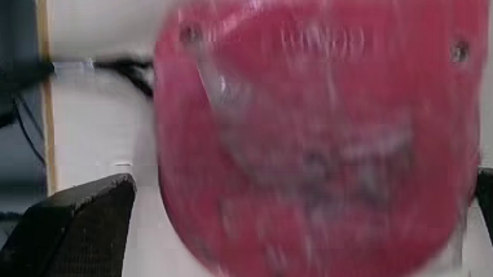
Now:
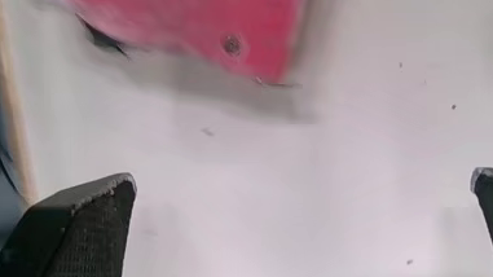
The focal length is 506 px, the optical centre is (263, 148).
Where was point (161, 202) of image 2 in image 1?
hidden
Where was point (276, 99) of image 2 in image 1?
hidden
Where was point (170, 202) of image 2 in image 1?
hidden
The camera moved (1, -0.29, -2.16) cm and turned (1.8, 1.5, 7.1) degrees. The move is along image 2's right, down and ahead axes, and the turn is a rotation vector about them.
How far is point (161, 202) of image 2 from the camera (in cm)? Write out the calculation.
Same point in image 1: hidden, so can't triangulate
Estimated depth ~ 12.1 cm
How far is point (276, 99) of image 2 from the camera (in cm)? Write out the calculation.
Same point in image 1: hidden, so can't triangulate
Estimated depth ~ 11.9 cm
